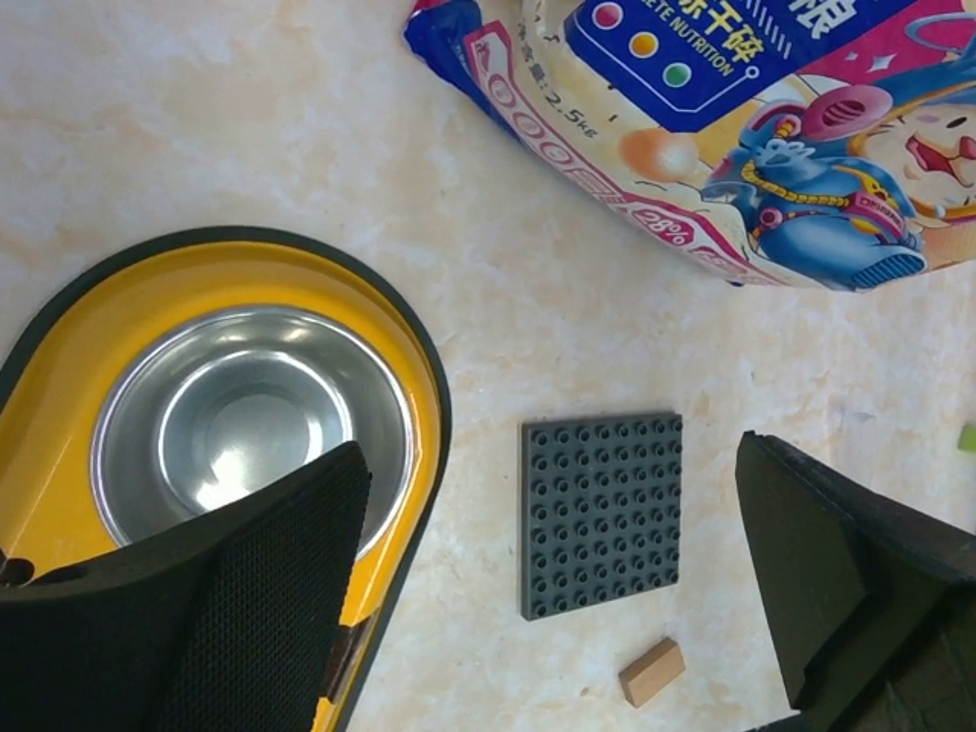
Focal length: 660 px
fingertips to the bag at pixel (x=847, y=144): 22.4 cm
